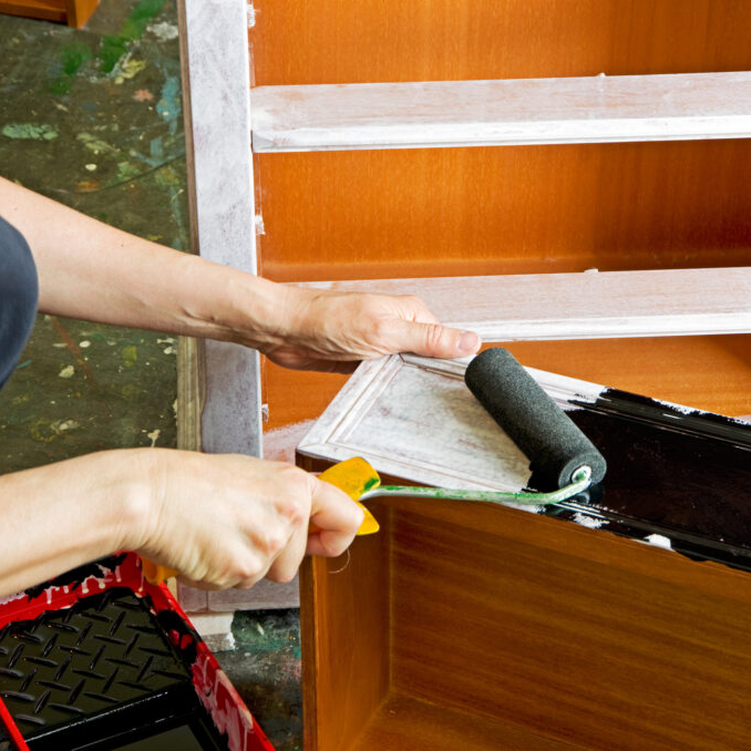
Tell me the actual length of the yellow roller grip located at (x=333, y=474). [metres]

Best guess, 0.145 m.

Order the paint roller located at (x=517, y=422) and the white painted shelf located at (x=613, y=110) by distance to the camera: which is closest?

The paint roller, it seems.

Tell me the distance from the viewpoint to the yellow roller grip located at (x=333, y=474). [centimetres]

Roughly 106.5 cm.

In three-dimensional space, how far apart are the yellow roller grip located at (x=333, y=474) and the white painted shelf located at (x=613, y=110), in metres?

About 0.374 m, straight-line.

